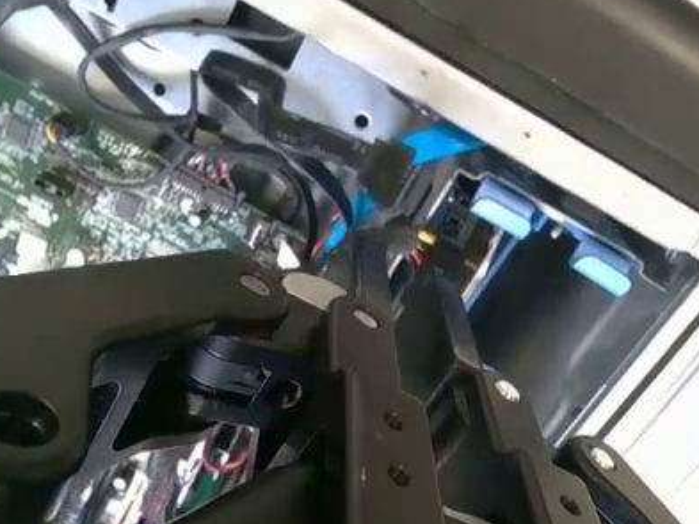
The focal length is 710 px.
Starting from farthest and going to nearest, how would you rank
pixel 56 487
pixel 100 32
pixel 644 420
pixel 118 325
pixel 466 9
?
pixel 644 420
pixel 100 32
pixel 466 9
pixel 118 325
pixel 56 487

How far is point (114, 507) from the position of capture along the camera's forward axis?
0.395 metres

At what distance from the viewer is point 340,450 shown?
0.085 meters

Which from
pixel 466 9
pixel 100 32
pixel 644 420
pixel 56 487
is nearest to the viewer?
pixel 56 487

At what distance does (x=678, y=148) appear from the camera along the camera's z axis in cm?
16.3

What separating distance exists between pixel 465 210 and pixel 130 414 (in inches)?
4.69

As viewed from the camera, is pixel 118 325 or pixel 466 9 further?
pixel 466 9

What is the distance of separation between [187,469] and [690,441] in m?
0.266

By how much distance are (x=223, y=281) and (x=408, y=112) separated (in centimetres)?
14.4

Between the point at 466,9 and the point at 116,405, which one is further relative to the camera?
the point at 466,9

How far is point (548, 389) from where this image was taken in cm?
23.4

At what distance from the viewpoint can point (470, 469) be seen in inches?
4.27

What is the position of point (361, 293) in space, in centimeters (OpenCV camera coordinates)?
(0.2, 0.6, 13.4)

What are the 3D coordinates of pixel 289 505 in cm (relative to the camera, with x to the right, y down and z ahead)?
(-0.7, 2.8, 8.0)

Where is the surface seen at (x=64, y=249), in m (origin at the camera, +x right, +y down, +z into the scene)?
(-0.142, -0.006, 0.356)

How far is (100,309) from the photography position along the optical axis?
8.9 centimetres

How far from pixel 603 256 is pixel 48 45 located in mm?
273

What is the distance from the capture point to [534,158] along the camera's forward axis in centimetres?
16.8

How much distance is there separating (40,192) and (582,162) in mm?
273

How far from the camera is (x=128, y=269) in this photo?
0.331 feet

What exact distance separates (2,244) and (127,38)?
17.0 centimetres

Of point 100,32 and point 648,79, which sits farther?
point 100,32

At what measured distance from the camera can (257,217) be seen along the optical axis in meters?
0.341
